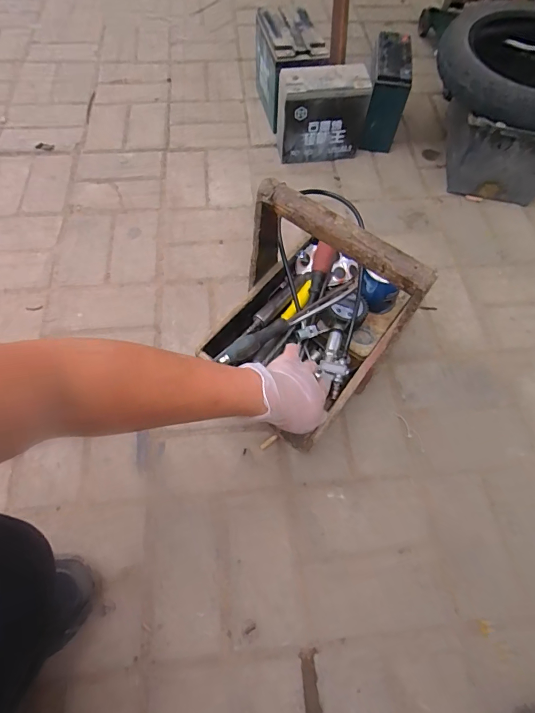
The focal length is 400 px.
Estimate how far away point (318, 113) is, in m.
0.839
